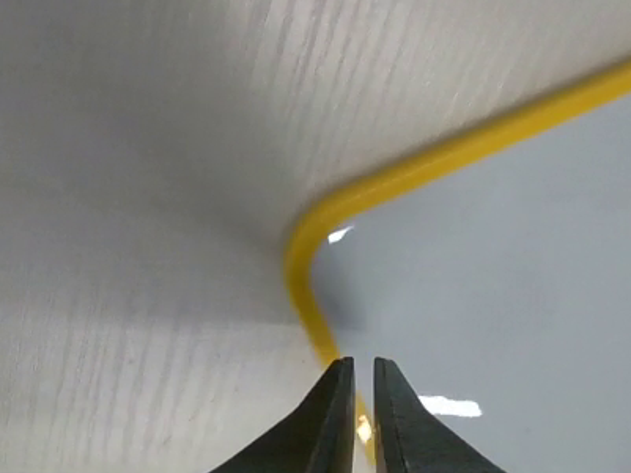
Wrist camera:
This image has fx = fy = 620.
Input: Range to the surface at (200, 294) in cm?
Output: 14.4 cm
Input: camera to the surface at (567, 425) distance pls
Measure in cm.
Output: 21.1 cm
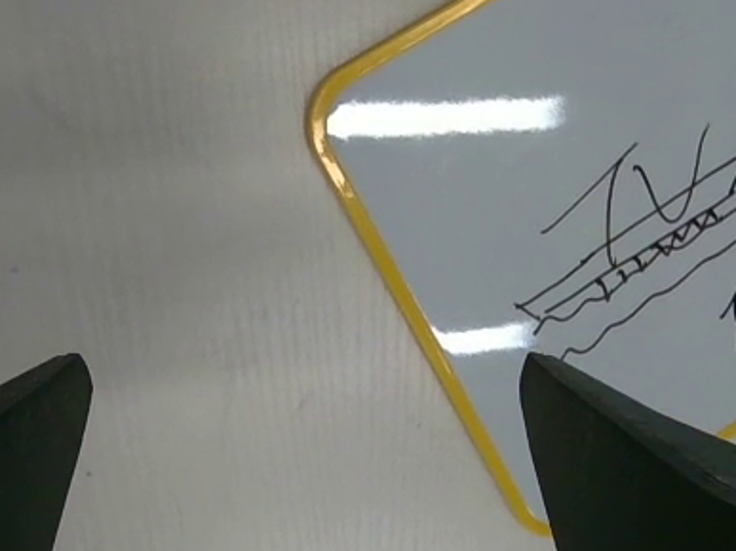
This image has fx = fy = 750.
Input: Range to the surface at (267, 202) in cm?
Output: 25.4 cm
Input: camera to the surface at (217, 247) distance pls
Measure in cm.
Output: 25.4 cm
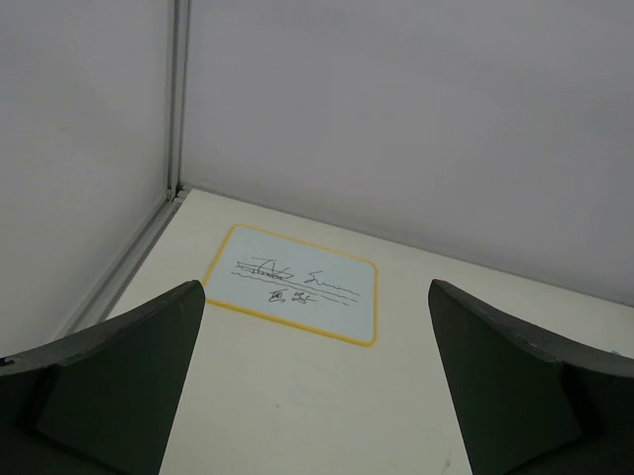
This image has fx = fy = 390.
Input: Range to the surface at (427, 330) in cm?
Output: 69.1 cm
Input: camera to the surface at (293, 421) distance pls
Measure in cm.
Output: 50.0 cm
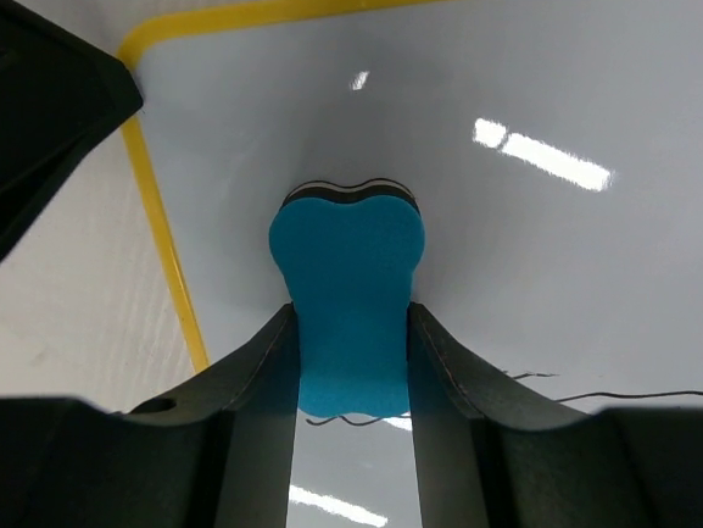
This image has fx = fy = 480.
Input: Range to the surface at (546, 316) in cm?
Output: 15.1 cm
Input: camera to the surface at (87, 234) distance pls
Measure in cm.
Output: 15.5 cm
